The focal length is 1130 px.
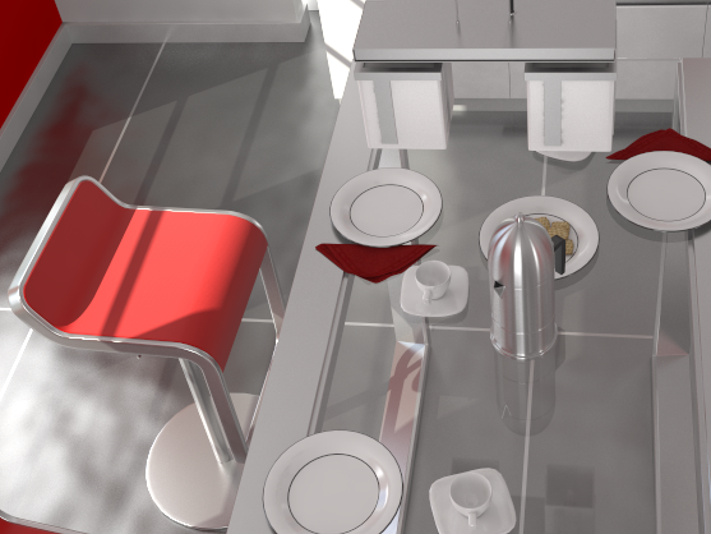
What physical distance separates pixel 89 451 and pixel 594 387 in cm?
172

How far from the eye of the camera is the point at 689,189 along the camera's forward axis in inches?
82.5

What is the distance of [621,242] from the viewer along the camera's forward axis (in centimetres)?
203

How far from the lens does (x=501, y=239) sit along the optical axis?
1729 mm

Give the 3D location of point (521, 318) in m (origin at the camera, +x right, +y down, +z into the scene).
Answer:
(0.26, 0.08, 1.81)

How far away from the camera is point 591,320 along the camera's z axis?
6.30 feet

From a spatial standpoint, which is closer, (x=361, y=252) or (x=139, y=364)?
(x=361, y=252)

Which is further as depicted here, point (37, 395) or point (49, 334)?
point (37, 395)

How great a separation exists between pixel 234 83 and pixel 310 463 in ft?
8.46

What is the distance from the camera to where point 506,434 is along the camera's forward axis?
5.86ft

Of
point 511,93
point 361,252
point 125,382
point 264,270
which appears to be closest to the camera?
point 361,252

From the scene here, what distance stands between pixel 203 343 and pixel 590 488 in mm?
951

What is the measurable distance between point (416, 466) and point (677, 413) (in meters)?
0.41

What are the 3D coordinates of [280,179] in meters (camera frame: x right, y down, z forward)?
(-0.25, -0.29, 3.76)

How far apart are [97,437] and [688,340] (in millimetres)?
1819

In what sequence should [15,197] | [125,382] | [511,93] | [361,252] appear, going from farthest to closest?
[15,197], [125,382], [511,93], [361,252]

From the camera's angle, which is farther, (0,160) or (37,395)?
(0,160)

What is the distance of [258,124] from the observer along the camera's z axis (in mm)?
3974

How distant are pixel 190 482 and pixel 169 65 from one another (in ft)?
6.14

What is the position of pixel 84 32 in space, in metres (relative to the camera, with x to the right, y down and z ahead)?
(-1.06, -0.92, 4.41)

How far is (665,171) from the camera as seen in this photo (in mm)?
2136

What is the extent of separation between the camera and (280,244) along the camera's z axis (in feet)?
11.7

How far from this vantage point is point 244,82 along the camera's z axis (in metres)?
4.15
